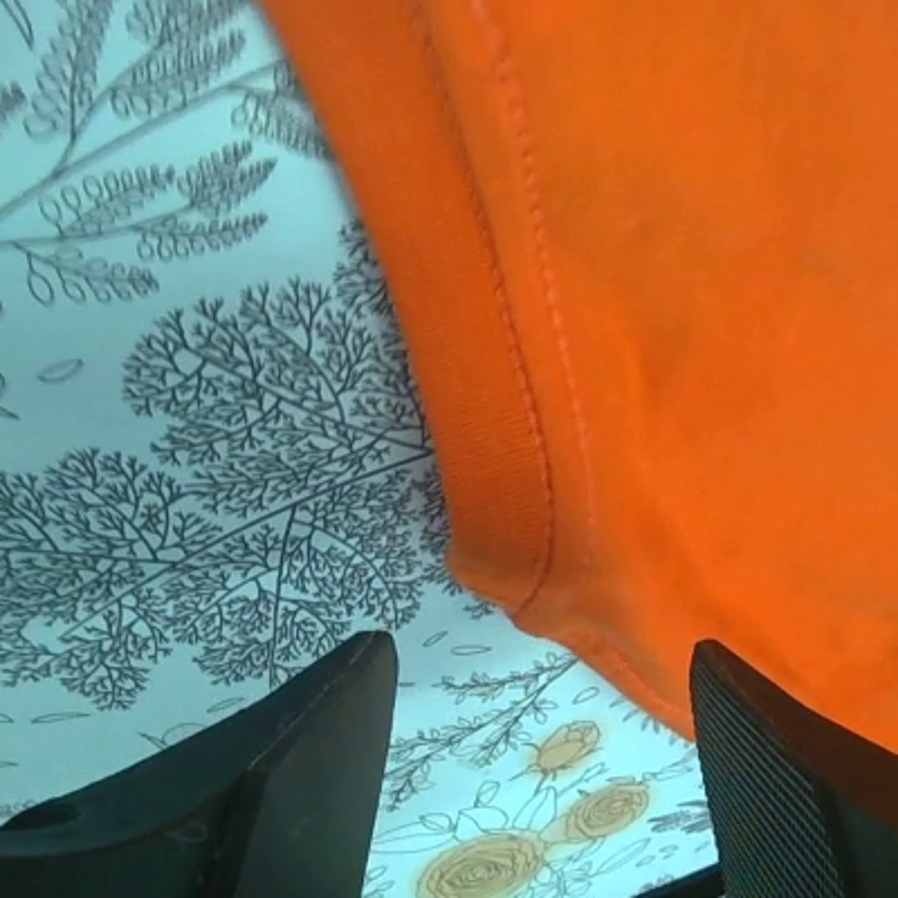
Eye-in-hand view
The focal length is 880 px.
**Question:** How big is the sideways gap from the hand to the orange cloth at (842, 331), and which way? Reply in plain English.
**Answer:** My estimate is 5.9 centimetres right.

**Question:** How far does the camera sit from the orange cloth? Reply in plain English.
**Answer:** I'd estimate 17.0 centimetres.

